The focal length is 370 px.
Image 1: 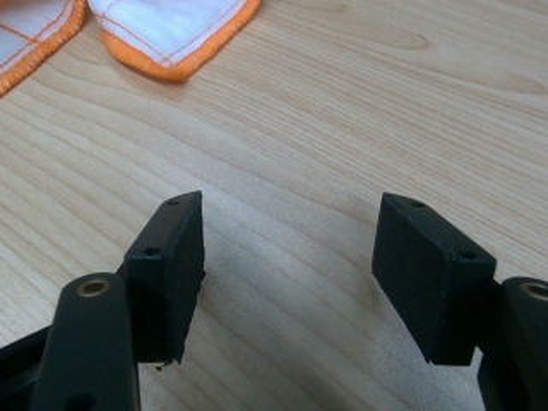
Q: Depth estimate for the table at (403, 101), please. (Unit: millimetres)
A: 150 millimeters
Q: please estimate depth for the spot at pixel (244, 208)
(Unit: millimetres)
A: 123 millimeters
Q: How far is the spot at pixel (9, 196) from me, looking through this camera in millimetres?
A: 120 millimeters
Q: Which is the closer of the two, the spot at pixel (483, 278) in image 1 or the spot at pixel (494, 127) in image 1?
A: The spot at pixel (483, 278) in image 1
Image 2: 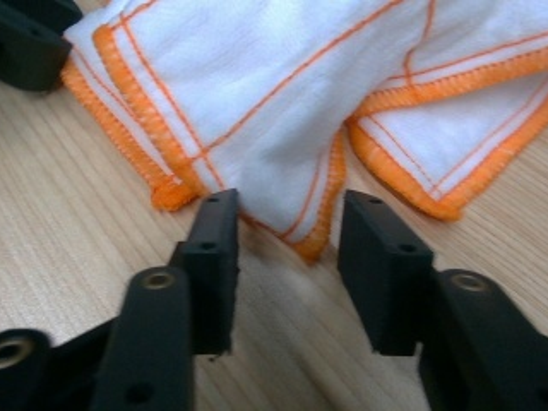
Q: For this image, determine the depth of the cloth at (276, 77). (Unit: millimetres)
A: 101 millimeters
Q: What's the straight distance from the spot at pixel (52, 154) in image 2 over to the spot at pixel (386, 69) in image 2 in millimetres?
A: 114 millimeters
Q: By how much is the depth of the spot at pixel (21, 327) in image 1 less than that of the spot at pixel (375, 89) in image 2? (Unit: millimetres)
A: 25 millimeters
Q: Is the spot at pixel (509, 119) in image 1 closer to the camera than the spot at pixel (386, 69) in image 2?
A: No
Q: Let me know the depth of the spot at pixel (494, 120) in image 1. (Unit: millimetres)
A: 148 millimeters
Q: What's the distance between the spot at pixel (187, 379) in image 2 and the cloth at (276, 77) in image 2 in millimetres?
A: 79 millimeters
